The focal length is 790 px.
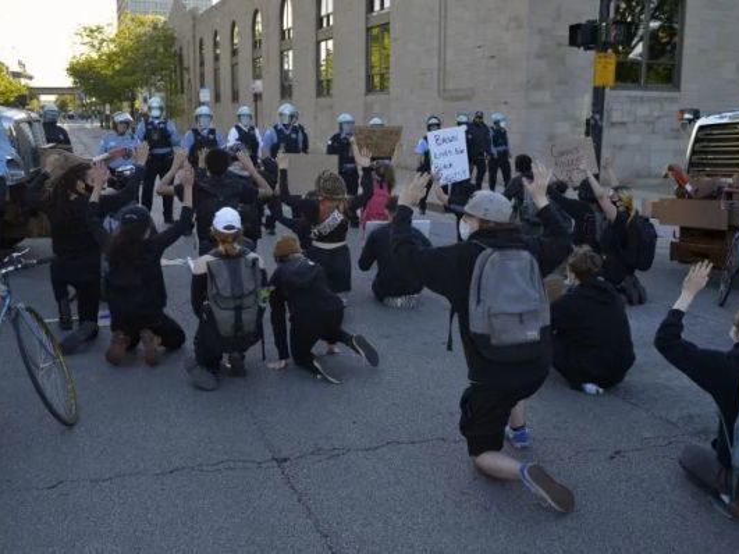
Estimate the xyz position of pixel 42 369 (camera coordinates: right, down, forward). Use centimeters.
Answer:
(-203, 57, 492)

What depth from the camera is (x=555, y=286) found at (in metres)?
6.52

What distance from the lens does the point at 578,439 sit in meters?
4.91

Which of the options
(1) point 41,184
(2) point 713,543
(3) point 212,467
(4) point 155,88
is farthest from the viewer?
(4) point 155,88

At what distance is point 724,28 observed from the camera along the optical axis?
22973mm

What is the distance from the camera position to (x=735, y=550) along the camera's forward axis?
3.61 metres

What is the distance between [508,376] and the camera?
3953 millimetres

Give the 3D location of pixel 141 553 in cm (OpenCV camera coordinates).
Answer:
(-102, 123, 354)

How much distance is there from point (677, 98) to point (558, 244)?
803 inches

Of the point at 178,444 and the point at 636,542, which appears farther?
the point at 178,444

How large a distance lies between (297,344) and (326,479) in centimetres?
193

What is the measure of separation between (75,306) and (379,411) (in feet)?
14.2

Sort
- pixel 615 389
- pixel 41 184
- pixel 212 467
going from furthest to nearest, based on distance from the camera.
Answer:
pixel 41 184 > pixel 615 389 > pixel 212 467

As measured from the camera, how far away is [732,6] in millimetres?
22972

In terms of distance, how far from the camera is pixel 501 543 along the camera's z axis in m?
3.66

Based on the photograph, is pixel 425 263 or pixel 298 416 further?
pixel 298 416

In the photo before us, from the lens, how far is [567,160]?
744cm

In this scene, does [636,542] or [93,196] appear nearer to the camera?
[636,542]

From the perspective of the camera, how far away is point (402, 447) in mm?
4749

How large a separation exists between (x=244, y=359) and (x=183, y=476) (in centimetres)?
197

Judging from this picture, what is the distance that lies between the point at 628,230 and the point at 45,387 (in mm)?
5716

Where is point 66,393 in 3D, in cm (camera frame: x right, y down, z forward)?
(-193, 74, 506)

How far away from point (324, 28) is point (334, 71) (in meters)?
2.84
